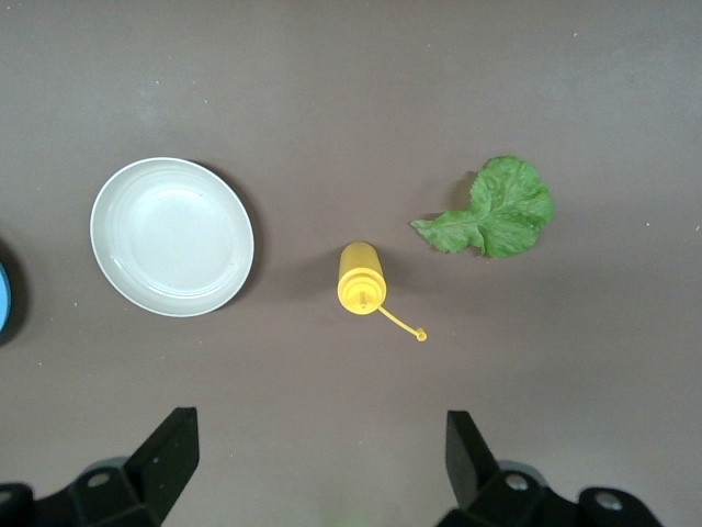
estimated depth of the surface at (384, 85) - 49 centimetres
the surface at (248, 361) range from camera - 59 centimetres
distance camera to the surface at (226, 489) - 64 centimetres
nearer the camera, the surface at (346, 471) or the surface at (251, 255) - the surface at (251, 255)
